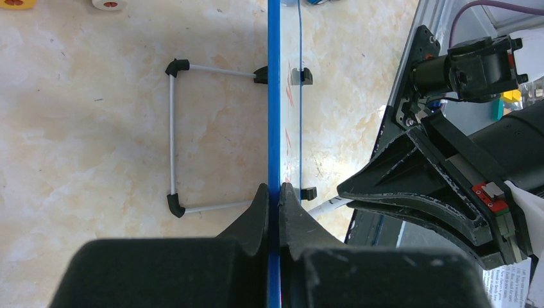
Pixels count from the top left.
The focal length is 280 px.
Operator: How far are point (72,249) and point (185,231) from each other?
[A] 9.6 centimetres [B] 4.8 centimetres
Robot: [A]
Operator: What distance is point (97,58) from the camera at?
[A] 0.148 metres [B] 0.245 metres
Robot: [B]
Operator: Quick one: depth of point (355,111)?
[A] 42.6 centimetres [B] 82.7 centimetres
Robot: [A]
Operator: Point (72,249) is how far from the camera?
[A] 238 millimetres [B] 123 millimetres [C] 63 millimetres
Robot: [A]
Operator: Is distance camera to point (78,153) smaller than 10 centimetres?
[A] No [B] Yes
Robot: [A]
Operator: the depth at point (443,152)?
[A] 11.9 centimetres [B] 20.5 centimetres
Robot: [B]
